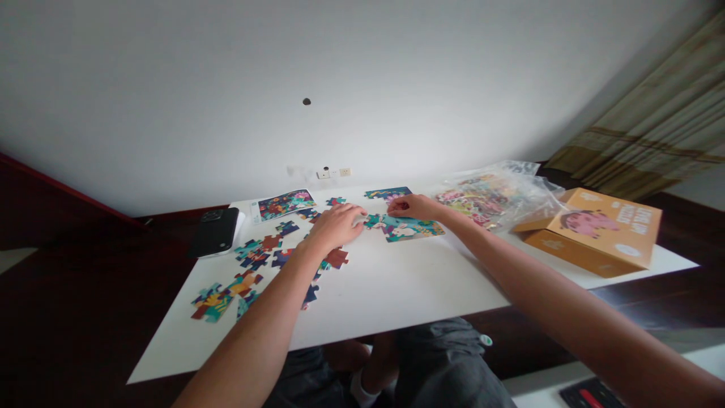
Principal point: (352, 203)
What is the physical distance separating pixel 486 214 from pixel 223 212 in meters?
0.638

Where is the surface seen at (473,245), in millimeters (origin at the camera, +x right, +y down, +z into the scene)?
(211, 98, 305)

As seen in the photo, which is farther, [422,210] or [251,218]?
[251,218]

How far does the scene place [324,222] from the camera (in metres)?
0.337

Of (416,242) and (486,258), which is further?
(416,242)

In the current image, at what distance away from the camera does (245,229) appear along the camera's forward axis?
17.64 inches

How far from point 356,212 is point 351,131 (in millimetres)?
1112

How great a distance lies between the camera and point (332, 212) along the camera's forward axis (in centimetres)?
35.9

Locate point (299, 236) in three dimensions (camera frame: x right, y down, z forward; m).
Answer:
(-0.126, 0.103, 0.417)

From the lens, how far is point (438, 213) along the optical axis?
346 millimetres

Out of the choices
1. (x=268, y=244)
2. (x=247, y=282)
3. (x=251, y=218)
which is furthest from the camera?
(x=251, y=218)

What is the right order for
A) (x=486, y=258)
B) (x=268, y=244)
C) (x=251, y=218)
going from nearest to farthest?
1. (x=486, y=258)
2. (x=268, y=244)
3. (x=251, y=218)

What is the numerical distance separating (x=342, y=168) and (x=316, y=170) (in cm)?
20.5

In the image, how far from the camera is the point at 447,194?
45.8cm

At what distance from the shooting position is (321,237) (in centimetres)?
30.6

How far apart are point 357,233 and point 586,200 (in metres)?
0.491

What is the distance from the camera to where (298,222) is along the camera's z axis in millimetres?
453

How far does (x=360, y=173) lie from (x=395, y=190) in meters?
0.925

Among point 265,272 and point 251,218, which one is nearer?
point 265,272

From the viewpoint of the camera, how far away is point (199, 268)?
1.195 ft

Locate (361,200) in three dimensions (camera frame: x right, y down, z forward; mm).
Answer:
(75, -34, 1546)

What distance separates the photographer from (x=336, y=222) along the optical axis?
1.097 feet

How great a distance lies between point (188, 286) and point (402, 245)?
0.429 meters
